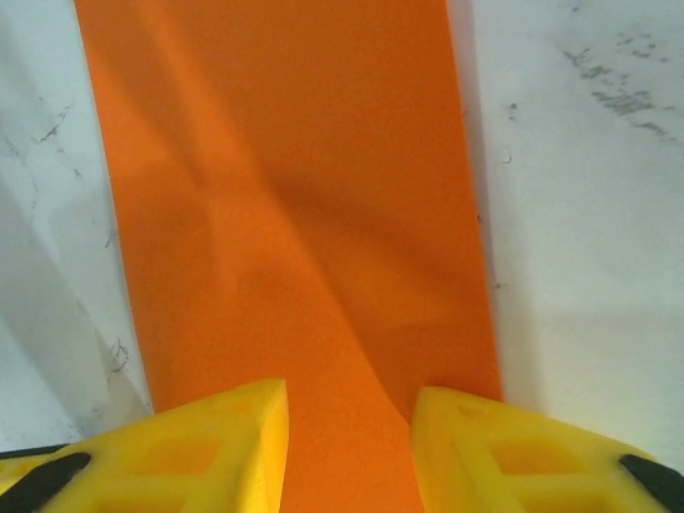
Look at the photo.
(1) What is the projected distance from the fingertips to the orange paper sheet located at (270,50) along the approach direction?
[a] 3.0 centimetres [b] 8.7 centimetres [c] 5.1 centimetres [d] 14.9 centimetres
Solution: [a] 3.0 centimetres
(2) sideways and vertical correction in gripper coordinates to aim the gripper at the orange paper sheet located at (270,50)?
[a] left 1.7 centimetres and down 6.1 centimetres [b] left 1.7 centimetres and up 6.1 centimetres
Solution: [b] left 1.7 centimetres and up 6.1 centimetres
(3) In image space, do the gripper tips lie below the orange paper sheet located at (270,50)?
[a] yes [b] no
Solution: [a] yes
